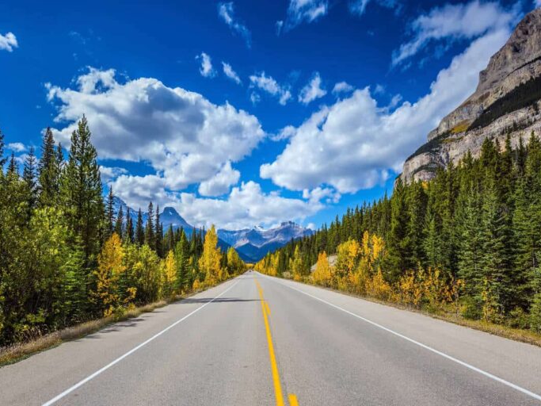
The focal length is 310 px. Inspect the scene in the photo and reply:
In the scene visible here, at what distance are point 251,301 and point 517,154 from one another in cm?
8439

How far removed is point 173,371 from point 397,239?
36.4 m

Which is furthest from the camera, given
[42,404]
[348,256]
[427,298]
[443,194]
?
[443,194]

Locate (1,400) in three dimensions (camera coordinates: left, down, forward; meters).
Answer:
(4.54, 3.33, 5.07)

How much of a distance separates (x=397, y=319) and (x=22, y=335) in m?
15.8

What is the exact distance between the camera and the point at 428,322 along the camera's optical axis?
13.6 meters

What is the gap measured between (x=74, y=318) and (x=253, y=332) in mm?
14340

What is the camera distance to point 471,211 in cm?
3646

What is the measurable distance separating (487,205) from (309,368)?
34979mm

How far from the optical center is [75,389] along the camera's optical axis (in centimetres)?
547

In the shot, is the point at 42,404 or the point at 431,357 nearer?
the point at 42,404

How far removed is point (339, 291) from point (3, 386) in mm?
33336

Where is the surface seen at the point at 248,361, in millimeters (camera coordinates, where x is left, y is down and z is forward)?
(540, 3808, 7344)

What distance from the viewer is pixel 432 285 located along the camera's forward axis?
3326 centimetres

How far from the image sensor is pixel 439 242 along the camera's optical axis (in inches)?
1718

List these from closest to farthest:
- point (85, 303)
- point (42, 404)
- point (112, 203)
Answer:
point (42, 404) < point (85, 303) < point (112, 203)

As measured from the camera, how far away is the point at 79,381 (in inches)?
232

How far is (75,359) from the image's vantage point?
7.58 metres

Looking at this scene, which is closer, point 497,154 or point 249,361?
point 249,361

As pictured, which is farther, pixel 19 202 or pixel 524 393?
pixel 19 202

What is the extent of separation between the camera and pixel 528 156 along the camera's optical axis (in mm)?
63271

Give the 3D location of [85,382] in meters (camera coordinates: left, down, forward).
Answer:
(3.58, 3.48, 5.85)

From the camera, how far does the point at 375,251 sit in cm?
4642
